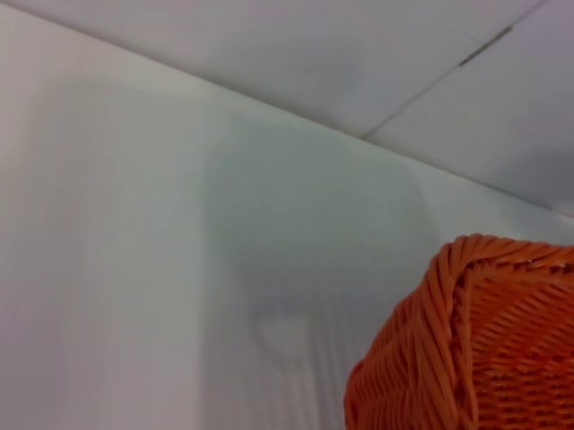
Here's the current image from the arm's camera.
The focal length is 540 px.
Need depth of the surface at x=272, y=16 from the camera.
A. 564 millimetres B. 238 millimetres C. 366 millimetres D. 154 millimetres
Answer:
C.
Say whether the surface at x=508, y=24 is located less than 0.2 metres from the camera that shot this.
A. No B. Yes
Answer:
A.
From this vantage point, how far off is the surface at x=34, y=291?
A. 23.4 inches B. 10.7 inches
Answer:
B.
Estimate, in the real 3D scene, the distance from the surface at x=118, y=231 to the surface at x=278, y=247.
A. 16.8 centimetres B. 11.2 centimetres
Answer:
B.
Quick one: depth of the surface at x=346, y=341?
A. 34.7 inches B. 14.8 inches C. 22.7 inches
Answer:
B.
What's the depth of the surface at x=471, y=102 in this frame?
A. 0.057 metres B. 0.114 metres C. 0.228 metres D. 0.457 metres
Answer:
D.
